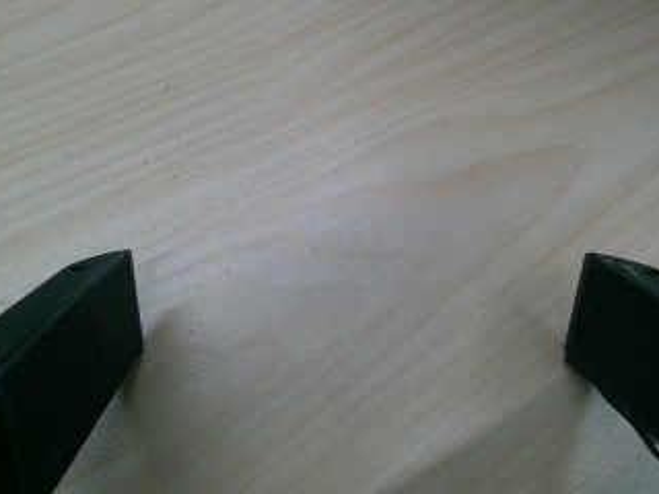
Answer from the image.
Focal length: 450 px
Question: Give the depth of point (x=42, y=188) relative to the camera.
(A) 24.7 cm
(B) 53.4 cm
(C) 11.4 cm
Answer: C

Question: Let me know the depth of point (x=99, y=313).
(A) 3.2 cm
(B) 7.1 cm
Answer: B

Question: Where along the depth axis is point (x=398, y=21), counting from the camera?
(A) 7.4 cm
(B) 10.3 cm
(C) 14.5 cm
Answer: C

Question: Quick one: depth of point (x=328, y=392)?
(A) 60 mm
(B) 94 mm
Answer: B

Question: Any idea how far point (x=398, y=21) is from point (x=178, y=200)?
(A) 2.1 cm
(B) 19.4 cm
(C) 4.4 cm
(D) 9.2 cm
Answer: D

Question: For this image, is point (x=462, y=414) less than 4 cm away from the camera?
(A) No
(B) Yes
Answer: A

